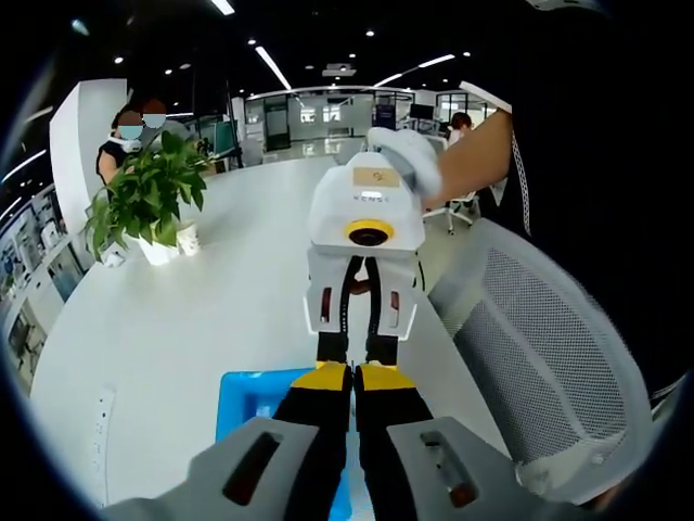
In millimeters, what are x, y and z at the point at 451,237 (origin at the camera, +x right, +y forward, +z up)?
(936, 1944, 212)

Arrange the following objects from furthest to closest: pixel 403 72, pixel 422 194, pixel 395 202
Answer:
pixel 403 72
pixel 422 194
pixel 395 202

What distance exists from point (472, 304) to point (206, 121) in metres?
5.892

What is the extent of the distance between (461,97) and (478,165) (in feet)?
19.656

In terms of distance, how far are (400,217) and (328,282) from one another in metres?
0.078

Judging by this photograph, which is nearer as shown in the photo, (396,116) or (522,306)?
(522,306)

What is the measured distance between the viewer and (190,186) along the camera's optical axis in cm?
41.5

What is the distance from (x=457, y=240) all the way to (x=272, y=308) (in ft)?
6.271

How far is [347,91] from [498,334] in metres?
5.994

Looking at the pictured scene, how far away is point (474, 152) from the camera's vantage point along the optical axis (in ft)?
0.843

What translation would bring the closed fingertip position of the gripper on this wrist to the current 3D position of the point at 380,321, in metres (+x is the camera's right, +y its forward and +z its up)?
(0.018, 0.045, 0.014)

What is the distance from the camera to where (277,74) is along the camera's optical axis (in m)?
3.664

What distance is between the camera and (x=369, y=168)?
123 mm

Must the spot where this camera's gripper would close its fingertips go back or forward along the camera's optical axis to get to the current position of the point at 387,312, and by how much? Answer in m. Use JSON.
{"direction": "forward", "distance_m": 0.047}

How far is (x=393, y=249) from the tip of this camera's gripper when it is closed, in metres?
0.082

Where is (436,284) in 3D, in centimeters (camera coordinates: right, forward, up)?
(14.7, 36.6, -4.2)

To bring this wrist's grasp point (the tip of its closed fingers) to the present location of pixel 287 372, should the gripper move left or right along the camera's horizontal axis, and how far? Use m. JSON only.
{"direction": "left", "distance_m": 0.069}

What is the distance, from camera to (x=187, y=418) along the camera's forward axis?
0.606 ft

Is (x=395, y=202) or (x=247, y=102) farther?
(x=247, y=102)

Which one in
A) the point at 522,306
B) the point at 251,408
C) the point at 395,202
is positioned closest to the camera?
the point at 395,202

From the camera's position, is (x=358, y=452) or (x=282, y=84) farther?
(x=282, y=84)

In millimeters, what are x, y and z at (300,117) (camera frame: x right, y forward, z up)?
(-1184, 4657, 3445)

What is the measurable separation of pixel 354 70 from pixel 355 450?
5.989 m

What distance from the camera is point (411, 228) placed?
0.419ft

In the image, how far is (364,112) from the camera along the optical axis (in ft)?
15.387

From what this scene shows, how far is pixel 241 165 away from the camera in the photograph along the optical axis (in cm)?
152.5

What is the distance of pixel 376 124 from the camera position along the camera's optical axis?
4.807 metres
